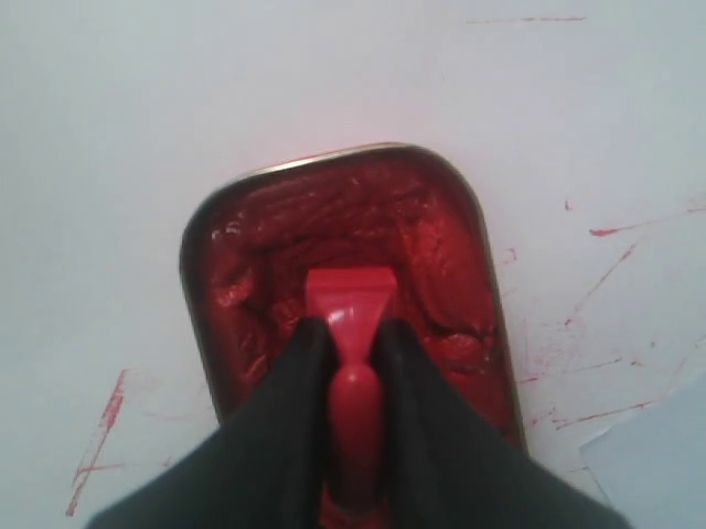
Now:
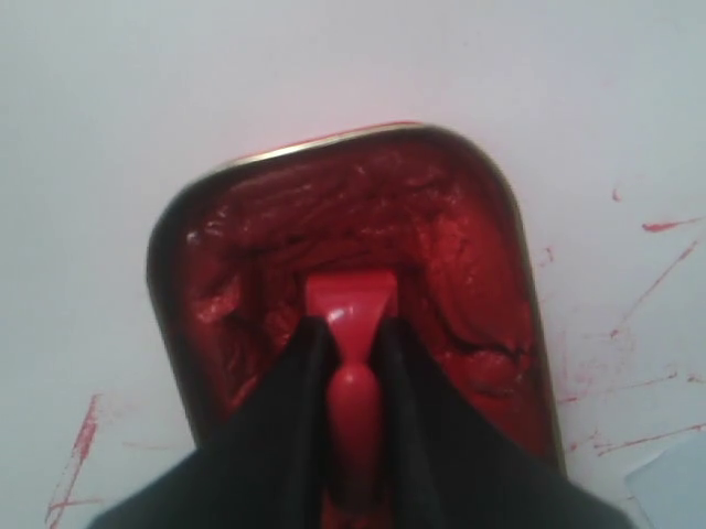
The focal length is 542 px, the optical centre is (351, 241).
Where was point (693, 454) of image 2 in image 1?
[638, 430]
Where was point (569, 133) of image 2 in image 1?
[527, 153]
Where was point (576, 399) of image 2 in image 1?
[536, 379]
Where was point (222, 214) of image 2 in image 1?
[240, 216]
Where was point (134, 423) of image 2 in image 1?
[156, 396]
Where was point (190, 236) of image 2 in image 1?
[214, 234]
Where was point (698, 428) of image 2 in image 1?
[641, 406]
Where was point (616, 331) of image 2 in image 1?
[569, 320]
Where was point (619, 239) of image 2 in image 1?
[570, 242]
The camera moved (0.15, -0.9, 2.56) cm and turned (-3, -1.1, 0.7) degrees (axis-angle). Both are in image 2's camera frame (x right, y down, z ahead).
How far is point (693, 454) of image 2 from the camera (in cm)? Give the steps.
Match in image 1: (638, 430)
Lens distortion: small
Without the rotation = (638, 430) rotated by (3, 1.1, -0.7) degrees = (649, 397)
Shift in y = 397 - 454 = -57 px
Pixels from centre = 397 - 241 = 156 px
Depth = (focal length × move down - pixels from centre × move ahead) / shift = (542 × (-0.9) - 156 × 2.56) / (-57) = (-487.8 - 399.36) / (-57) = -887.16 / (-57) = 15.6 cm
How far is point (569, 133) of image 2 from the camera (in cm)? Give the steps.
Match in image 1: (527, 153)
Lens distortion: small
Without the rotation = (527, 153) rotated by (3, 1.1, -0.7) degrees = (539, 121)
Shift in x = 539 - 569 = -30 px
Pixels from centre = 539 - 351 = 188 px
Depth = (focal length × move right - pixels from centre × move ahead) / shift = (542 × 0.15 - 188 × 2.56) / (-30) = (81.3 - 481.28) / (-30) = -399.98 / (-30) = 13.3 cm
